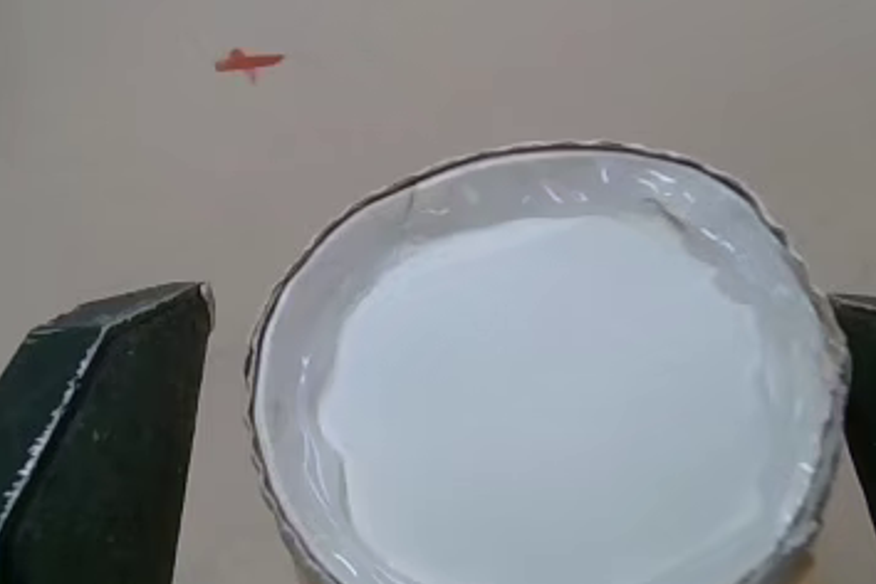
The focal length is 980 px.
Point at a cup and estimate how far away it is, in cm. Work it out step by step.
Location: (548, 377)
Edge pixels: (254, 451), (841, 434)
Size in pixels = sqrt((841 - 254)^2 + (451 - 434)^2) = 587 px
Physical size ≈ 5.0 cm
Depth = focal length * physical size / size in pixels = 980 * 5.0 / 587 = 8.3 cm
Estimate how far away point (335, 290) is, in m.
0.097
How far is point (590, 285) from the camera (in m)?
0.093
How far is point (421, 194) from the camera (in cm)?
10.1
